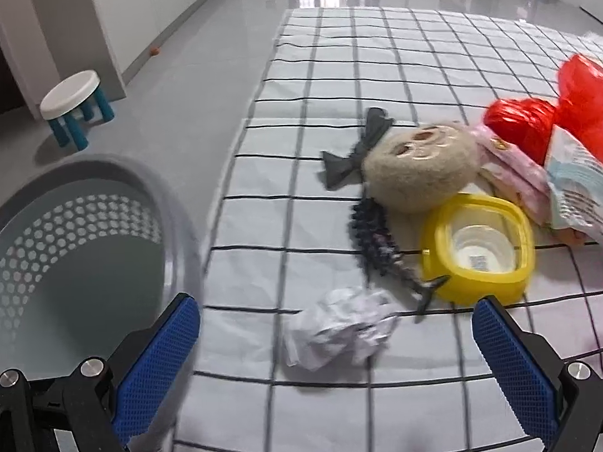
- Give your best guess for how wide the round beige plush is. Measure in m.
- 0.068 metres, roughly.
